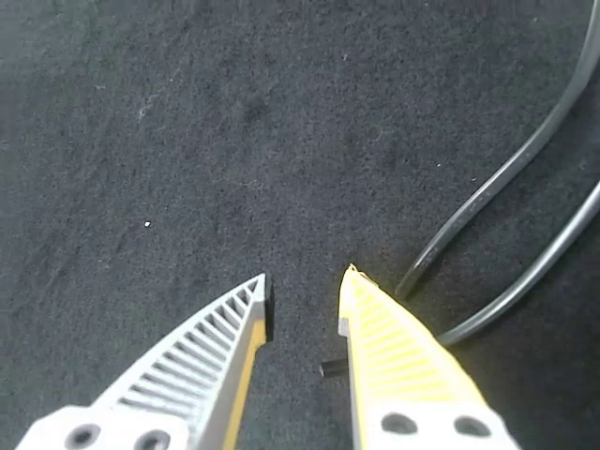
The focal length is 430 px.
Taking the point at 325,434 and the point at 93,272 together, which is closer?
the point at 325,434

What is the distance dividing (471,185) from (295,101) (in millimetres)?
72

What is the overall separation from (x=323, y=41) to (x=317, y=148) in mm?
44

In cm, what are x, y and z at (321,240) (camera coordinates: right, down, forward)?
(1.1, 0.8, 15.5)

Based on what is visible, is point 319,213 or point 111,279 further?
point 111,279

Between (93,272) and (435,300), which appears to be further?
(93,272)

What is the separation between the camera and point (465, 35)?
150 mm

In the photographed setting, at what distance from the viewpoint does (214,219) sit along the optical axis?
6.72 inches

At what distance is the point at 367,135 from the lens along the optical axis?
15.5cm

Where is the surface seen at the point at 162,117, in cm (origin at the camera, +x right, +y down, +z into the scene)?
(-5.6, -4.5, 18.8)

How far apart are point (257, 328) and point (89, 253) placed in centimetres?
10.8

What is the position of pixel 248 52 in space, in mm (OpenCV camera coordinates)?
(-17, -70, 179)

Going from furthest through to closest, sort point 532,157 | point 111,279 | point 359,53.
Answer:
point 111,279 → point 359,53 → point 532,157

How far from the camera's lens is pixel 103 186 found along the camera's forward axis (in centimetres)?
19.2

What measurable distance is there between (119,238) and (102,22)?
10.9 cm

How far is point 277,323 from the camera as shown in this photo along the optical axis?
0.15 metres

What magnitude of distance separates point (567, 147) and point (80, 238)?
0.19 meters

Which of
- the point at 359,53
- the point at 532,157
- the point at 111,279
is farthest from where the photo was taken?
the point at 111,279

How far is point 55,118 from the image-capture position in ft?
0.69

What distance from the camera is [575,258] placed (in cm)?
12.7

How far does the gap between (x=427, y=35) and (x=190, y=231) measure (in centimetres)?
11.6

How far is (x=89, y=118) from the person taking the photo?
202mm

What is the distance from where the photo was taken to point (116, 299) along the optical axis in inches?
7.08
